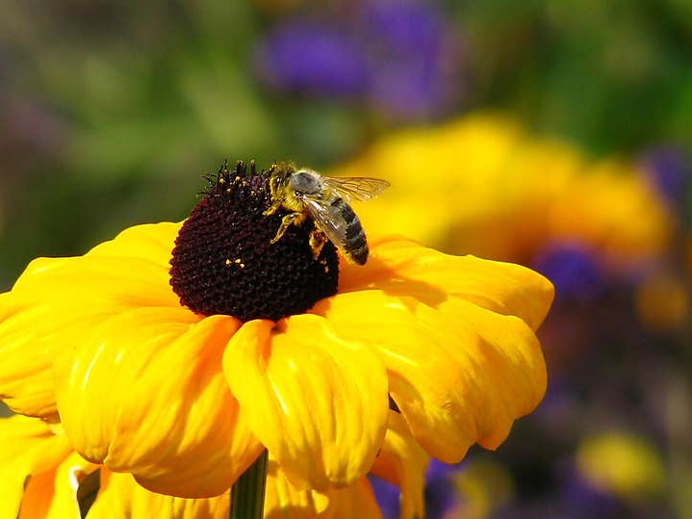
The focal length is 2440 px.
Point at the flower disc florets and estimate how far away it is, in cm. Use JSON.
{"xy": [247, 255], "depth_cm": 25.1}
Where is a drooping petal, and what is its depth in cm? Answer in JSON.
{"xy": [448, 366], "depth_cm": 23.9}
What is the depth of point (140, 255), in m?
0.27
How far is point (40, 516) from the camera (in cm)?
25.9
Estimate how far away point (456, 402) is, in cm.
23.8
